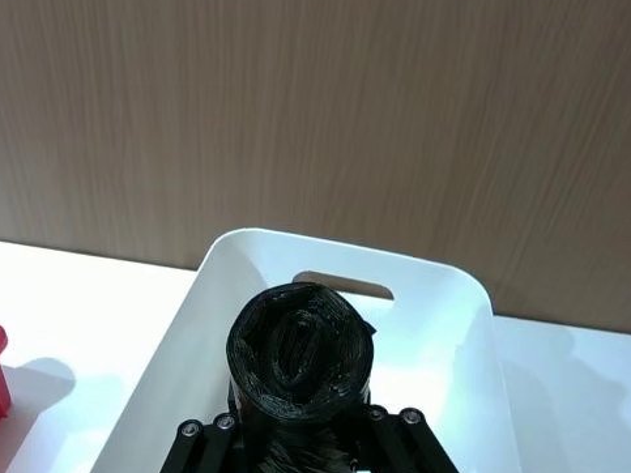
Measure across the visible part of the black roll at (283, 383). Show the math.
Real span ≈ 3.3 cm
Endpoints: (232, 388), (369, 377)
Span in the image = √((369 - 232)² + (388 - 377)²) = 137 px
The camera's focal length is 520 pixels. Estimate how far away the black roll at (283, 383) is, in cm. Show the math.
Distance from the camera = focal length · real span / span in the image = 520 · 3.3 / 137 = 12.5 cm
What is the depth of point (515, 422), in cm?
40.6
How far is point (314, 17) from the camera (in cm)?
36.6
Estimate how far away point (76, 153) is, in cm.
46.0
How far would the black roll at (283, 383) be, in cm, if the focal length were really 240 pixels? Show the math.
Distance from the camera = focal length · real span / span in the image = 240 · 3.3 / 137 = 5.8 cm
